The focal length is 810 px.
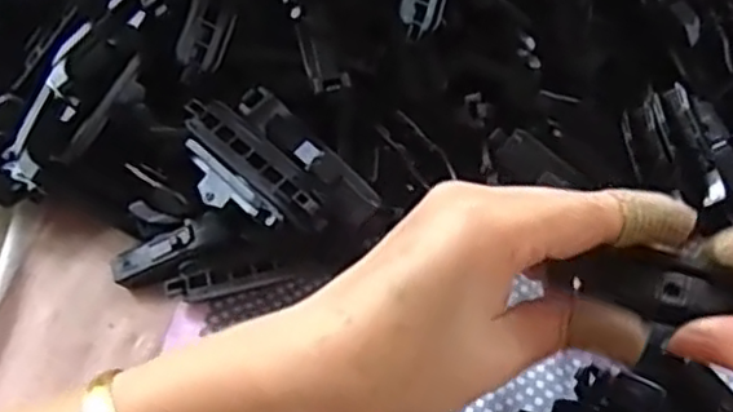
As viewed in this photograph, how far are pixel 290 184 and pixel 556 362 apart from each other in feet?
0.419

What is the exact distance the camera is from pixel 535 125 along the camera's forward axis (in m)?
0.336

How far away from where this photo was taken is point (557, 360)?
1.020 feet

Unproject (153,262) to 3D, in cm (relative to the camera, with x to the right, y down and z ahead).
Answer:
(-8.6, 2.3, 34.8)

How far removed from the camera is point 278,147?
1.115ft

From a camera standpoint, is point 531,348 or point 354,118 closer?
point 531,348

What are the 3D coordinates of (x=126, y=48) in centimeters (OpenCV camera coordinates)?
(-10.0, -6.7, 36.0)

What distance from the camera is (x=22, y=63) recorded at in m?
0.382

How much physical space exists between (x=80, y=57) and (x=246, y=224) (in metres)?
0.096

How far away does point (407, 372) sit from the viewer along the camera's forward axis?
0.777ft

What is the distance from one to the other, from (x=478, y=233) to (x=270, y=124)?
0.135 meters

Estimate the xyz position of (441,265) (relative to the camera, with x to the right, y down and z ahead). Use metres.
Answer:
(0.022, 0.017, 0.235)

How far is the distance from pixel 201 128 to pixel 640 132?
18.3 cm

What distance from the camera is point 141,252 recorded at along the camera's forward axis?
0.350m

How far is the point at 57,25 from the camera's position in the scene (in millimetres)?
367

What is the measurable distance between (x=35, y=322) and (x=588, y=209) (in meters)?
0.232

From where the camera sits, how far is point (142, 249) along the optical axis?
350 mm

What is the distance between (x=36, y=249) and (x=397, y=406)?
0.205 m

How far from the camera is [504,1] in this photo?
0.338m

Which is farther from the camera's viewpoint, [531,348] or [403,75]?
[403,75]
